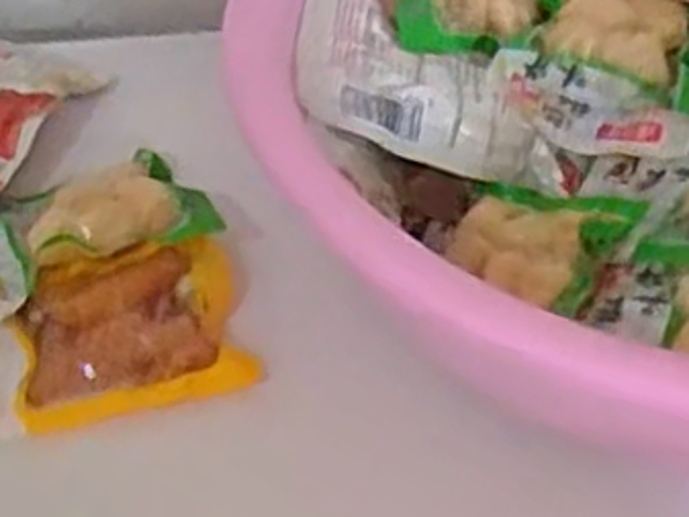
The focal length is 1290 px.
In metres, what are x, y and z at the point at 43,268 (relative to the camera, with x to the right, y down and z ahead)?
(-0.118, 0.004, 0.504)

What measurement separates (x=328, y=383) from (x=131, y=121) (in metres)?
0.17

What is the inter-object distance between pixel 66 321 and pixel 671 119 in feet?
0.80

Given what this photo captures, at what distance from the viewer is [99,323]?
49.0 cm

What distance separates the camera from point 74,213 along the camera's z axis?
50.7 centimetres

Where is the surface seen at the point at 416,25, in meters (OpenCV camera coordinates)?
(0.029, -0.096, 0.542)

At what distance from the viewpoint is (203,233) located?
0.52 meters

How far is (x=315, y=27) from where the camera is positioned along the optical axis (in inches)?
20.25

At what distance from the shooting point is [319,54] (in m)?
0.51

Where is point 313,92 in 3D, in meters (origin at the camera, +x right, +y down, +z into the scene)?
(-0.012, -0.063, 0.492)

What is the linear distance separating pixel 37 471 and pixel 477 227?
0.19 m

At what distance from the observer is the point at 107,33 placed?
654mm

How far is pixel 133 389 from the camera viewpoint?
476 mm

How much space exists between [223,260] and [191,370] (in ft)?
0.18

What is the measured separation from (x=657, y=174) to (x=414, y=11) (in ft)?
0.39

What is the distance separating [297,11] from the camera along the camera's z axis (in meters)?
0.51

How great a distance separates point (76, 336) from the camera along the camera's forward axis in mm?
485

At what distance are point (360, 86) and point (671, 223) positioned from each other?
0.401 feet
